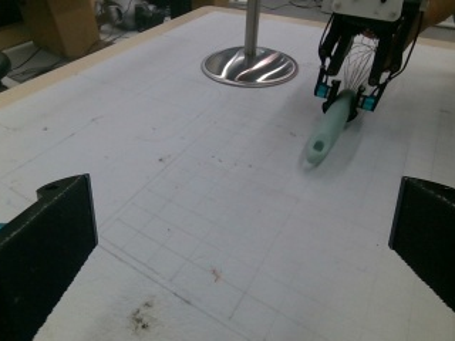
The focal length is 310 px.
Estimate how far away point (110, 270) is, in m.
0.219
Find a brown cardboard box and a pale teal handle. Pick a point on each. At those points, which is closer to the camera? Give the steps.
Brown cardboard box: pixel (60, 19), depth ≈ 191.0 cm
Pale teal handle: pixel (322, 141), depth ≈ 29.7 cm
Comparison: 29.7 < 191.0
Closer: pale teal handle
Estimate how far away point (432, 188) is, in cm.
7.9
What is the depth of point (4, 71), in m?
1.067
